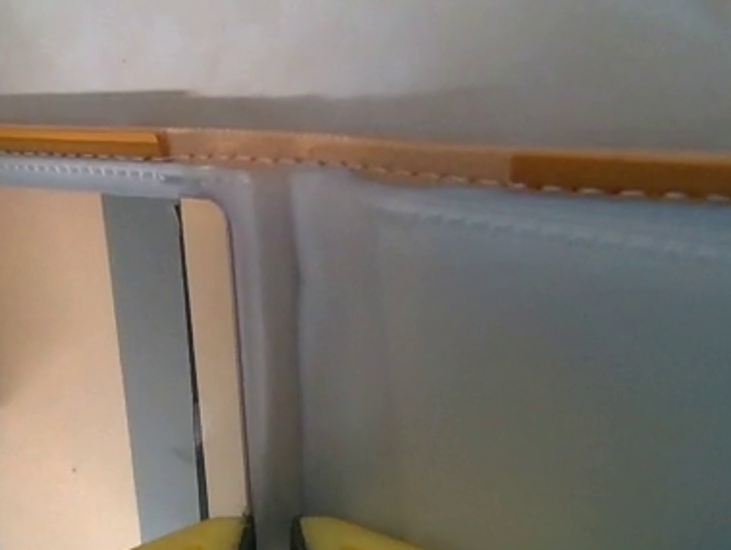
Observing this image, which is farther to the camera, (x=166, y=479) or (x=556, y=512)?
(x=166, y=479)

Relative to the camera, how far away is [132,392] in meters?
0.095

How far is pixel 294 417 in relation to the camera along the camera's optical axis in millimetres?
86

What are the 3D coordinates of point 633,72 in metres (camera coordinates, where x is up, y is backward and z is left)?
(0.017, -0.067, -0.022)

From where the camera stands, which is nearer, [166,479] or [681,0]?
[681,0]

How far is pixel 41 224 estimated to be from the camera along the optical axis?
0.097m

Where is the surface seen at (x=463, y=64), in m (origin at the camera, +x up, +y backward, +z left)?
(0.020, -0.073, -0.009)

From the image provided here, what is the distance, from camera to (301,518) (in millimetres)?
89

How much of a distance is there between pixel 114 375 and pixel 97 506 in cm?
2.3

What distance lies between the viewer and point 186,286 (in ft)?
0.283

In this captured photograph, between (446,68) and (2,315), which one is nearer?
(446,68)

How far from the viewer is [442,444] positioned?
0.251 ft

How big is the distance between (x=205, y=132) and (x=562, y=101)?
1.63 inches

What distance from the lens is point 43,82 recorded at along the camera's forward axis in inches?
4.02

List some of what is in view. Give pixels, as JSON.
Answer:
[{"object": "grey band", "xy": [145, 356]}]

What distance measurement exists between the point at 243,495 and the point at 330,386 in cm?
1.9

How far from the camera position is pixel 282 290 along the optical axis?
3.23 inches

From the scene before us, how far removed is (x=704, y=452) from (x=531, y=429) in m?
0.014
